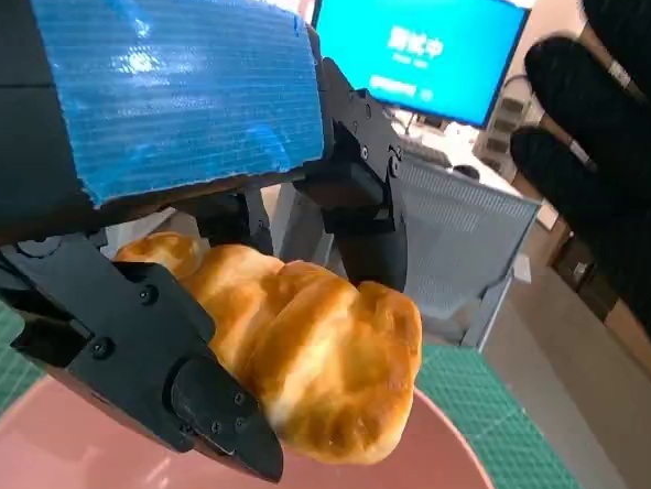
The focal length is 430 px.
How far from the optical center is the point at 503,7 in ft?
3.424

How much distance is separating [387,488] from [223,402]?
6.89 inches

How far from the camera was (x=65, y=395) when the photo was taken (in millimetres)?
168

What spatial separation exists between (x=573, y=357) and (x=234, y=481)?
2354 mm

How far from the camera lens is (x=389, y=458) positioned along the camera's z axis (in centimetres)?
23.8

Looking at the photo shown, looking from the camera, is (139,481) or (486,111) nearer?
(139,481)

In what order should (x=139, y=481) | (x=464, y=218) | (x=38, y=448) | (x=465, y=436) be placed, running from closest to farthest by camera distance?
(x=38, y=448) < (x=139, y=481) < (x=465, y=436) < (x=464, y=218)

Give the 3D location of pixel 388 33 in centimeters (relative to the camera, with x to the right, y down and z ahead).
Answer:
(14.6, -49.2, 99.9)

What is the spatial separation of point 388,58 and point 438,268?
509 mm

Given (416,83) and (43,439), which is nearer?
(43,439)

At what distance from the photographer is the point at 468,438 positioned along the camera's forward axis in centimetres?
35.6

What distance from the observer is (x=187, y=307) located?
0.094 metres

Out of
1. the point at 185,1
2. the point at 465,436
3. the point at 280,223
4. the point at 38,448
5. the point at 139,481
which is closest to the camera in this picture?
the point at 185,1

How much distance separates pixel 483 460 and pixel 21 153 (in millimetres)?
374

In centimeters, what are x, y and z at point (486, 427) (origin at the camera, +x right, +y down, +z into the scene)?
(14.0, 16.0, 37.4)

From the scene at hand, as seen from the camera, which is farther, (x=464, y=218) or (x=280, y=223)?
(x=280, y=223)

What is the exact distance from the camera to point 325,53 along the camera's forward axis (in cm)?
100.2

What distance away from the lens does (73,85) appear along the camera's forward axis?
0.054 m

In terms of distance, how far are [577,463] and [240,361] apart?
1.766 m

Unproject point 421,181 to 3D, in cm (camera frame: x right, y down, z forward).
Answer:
(19.7, -13.0, 88.6)

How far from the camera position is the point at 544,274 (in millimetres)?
3222

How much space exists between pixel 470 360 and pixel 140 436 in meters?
0.361

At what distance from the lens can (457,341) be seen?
1045mm
